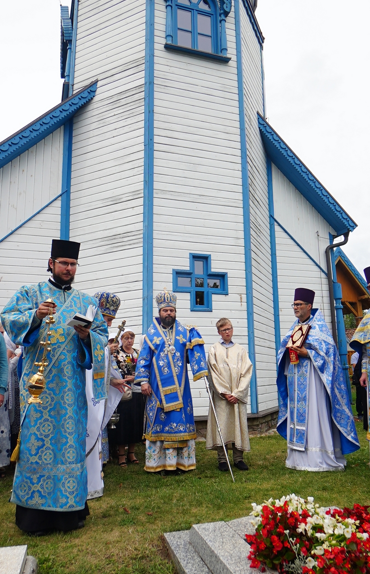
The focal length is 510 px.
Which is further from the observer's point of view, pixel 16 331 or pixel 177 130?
pixel 177 130

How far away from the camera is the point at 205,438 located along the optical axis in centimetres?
925

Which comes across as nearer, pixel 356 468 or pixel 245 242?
pixel 356 468

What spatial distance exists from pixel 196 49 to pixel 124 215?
13.4 ft

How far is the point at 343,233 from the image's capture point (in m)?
13.1

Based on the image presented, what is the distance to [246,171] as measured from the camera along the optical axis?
11.0 meters

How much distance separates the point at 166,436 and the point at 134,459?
4.34ft

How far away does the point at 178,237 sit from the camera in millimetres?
10128

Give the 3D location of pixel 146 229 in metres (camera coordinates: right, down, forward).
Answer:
(-0.73, -1.12, 9.88)

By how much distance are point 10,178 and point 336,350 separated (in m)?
7.44

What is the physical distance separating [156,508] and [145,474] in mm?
1687

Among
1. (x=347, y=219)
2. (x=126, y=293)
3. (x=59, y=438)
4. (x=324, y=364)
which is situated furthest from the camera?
(x=347, y=219)

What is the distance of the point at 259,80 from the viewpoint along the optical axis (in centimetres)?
1293

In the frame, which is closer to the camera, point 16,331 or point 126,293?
point 16,331

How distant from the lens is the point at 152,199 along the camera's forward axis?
10.0m

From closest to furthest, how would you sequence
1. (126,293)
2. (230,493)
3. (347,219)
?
(230,493) → (126,293) → (347,219)

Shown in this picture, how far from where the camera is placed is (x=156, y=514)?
5.19 m

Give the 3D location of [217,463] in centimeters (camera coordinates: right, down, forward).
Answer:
(49, 261, 774)

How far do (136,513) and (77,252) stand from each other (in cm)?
265

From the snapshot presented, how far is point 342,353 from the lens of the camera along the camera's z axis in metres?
12.9

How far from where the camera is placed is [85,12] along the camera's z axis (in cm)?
1189

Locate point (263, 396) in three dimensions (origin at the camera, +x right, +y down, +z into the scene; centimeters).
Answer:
(163, 225, 1061)

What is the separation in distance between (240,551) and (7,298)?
7908 millimetres
